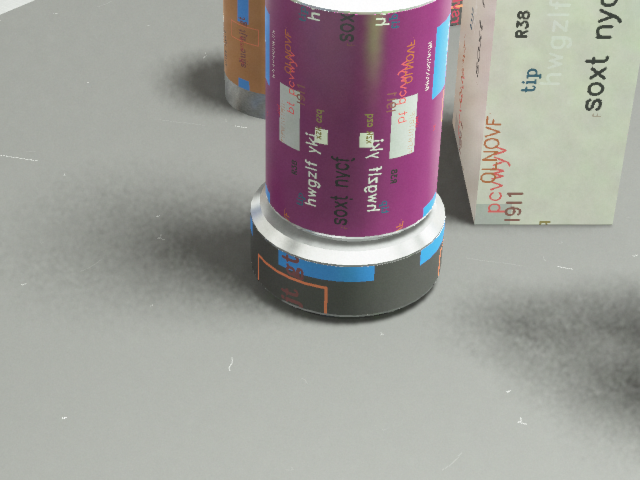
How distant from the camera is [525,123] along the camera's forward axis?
0.617 m

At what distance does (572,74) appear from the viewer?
0.603 m

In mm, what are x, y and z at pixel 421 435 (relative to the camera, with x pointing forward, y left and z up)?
(527, -39, -75)

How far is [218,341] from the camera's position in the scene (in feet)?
1.877

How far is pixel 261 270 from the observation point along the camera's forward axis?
1.949 ft

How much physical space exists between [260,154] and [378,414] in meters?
0.203

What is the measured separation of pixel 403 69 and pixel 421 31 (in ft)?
0.052

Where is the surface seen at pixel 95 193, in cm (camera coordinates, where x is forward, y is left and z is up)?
(66.4, 10.8, 2.2)

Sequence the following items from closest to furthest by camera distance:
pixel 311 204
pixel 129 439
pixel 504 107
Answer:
pixel 129 439, pixel 311 204, pixel 504 107

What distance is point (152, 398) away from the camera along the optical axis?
0.542 metres

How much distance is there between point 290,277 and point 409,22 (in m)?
0.124

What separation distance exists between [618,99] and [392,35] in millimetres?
142

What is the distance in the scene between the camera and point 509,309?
59.4 cm

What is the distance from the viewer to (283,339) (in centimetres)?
57.4

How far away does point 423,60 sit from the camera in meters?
0.532

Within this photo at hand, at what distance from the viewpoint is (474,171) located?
64.7cm

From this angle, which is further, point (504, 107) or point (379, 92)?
point (504, 107)

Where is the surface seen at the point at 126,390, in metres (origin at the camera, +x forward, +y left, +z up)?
(0.545, 0.077, -0.060)

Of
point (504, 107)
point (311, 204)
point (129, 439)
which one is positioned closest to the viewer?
point (129, 439)

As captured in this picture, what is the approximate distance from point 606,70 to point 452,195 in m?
0.104

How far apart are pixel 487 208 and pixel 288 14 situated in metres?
0.165

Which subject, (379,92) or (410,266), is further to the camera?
(410,266)

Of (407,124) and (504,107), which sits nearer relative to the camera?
(407,124)
